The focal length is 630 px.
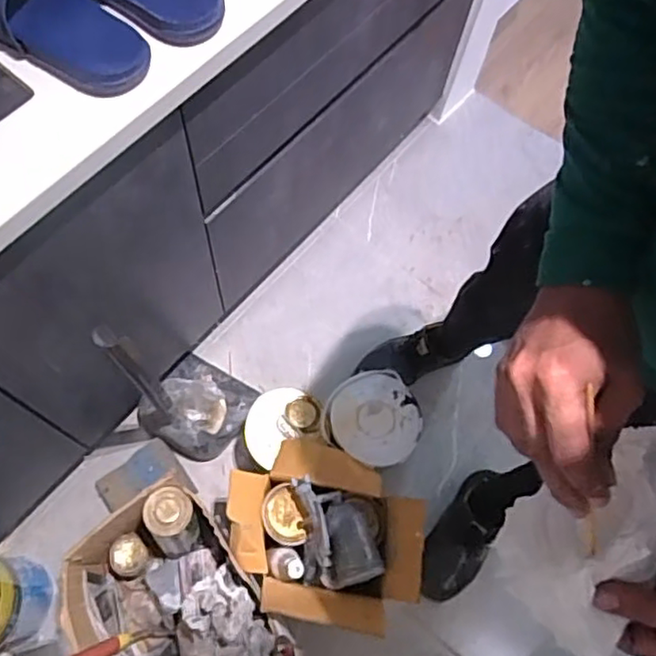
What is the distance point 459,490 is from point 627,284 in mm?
1015

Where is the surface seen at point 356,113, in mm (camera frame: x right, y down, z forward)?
(58, -443, 1261)

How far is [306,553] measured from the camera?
1.141 metres

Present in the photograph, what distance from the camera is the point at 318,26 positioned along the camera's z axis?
0.872 m

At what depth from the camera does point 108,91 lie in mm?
658

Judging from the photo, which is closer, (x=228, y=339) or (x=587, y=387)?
(x=587, y=387)

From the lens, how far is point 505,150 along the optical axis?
5.553 feet

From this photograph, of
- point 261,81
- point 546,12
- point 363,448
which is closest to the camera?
point 261,81

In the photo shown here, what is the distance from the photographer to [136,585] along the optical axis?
1256 mm

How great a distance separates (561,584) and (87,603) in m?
0.948

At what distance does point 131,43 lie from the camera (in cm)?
66.8

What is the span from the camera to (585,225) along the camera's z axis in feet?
1.418

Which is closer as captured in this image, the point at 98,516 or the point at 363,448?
the point at 363,448

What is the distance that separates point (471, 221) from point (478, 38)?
45.4cm

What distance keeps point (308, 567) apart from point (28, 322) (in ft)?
2.077

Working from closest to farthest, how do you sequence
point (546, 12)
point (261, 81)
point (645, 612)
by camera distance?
point (645, 612) < point (261, 81) < point (546, 12)

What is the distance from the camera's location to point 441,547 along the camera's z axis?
50.91 inches

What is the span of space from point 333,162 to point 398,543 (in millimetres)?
790

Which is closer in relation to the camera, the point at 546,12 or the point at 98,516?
the point at 98,516

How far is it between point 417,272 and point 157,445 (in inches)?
28.92

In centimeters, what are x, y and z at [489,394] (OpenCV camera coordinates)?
(35.7, 14.1, 146.4)

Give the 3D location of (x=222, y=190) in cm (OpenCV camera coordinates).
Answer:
(-17.5, -22.8, 100.6)

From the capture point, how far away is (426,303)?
5.054 ft
